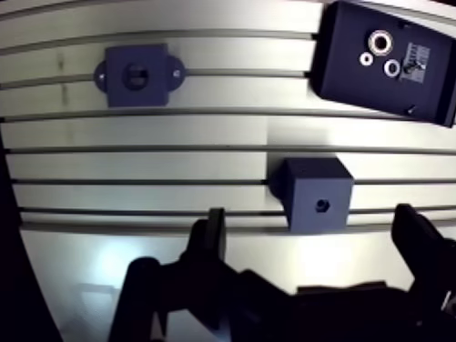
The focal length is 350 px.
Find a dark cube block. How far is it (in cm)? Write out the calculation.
Location: (314, 193)
Edges: (310, 157), (310, 233)
Size in pixels = 233 − 157 = 76 px
Actual size ≈ 9.9 cm
Distance from the camera = focal length × actual size / size in pixels = 350 × 9.9 / 76 = 45.6 cm
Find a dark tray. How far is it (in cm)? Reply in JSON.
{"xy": [439, 85], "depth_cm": 43.5}
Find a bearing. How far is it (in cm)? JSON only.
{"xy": [380, 42], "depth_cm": 40.7}
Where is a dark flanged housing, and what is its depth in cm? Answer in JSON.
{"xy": [134, 75], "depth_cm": 40.0}
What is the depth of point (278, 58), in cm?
41.8
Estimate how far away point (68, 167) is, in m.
0.456
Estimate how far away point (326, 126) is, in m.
0.458
